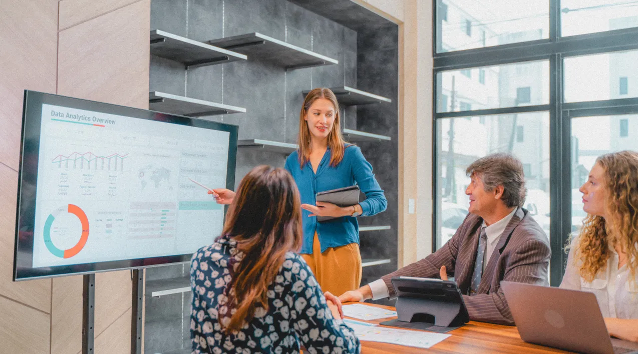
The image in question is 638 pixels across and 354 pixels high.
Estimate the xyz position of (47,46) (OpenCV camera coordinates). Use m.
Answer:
(-1.03, -0.49, 2.05)

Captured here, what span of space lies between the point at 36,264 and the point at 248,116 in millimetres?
1972

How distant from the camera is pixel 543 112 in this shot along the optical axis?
4.28m

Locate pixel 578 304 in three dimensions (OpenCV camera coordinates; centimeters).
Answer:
(59, 29, 123)

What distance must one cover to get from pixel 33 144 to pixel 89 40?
0.65m

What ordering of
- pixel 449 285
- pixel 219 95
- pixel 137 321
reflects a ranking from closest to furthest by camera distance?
pixel 449 285, pixel 137 321, pixel 219 95

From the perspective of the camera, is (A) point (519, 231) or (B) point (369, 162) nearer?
(A) point (519, 231)

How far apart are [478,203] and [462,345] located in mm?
668

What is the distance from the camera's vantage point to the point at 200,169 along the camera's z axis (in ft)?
7.58

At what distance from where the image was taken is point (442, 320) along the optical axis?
1.58 metres

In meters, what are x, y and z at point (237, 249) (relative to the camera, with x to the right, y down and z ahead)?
(-0.18, 0.16, 1.18)

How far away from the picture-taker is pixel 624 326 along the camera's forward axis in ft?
4.58

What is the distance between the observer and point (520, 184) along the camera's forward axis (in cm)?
192

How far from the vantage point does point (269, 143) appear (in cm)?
314

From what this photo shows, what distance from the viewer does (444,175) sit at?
15.5 feet

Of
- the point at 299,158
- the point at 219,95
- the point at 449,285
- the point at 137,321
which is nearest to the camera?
the point at 449,285

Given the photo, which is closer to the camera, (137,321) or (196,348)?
(196,348)

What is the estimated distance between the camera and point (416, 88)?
4.45m

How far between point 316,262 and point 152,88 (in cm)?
130

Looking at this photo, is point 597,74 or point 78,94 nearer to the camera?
point 78,94

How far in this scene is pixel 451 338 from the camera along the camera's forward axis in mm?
1444

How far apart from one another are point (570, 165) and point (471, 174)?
255cm

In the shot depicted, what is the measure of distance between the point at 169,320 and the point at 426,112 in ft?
8.99
